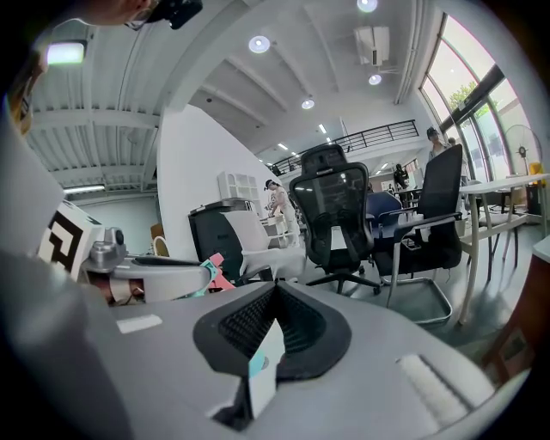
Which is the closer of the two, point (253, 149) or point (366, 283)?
point (366, 283)

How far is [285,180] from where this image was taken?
20.069 feet

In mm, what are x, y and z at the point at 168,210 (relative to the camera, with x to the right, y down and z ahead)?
(-1069, -66, 1065)

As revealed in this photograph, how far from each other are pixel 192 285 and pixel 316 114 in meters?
6.445

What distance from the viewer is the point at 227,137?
2.953 meters

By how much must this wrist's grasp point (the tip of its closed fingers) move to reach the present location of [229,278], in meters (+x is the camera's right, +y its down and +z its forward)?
(-0.443, 0.532, 1.026)

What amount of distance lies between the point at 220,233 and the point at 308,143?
19.198 ft

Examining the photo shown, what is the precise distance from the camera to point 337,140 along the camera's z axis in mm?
4590

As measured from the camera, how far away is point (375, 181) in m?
4.597

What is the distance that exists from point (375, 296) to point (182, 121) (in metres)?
2.751

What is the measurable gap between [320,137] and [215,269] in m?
6.395

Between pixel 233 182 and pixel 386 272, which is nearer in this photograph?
pixel 386 272

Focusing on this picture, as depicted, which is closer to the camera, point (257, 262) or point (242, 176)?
point (257, 262)

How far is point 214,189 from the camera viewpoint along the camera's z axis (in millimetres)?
2414

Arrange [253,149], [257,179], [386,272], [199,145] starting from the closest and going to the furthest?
[386,272], [199,145], [257,179], [253,149]

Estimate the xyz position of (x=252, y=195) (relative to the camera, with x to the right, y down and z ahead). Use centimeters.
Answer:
(-61.8, -55.5, 317.5)

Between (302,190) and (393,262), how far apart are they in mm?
656

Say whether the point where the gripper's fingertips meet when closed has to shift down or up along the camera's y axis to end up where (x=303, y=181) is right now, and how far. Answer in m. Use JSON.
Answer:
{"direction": "up", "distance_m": 0.285}

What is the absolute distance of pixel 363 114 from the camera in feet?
11.954

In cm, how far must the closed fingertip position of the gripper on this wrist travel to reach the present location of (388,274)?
71.1

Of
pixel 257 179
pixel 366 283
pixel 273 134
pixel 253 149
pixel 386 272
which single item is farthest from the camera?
pixel 253 149

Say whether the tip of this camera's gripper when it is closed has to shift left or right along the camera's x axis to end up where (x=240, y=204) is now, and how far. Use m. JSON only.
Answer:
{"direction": "left", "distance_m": 0.377}

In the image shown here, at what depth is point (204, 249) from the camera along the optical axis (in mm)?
1213

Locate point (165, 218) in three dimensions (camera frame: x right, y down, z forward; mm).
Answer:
(-1088, 10, 1036)

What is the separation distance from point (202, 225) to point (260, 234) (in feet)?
1.953

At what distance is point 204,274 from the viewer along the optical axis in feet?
0.433

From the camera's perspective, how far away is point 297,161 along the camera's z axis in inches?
233.42
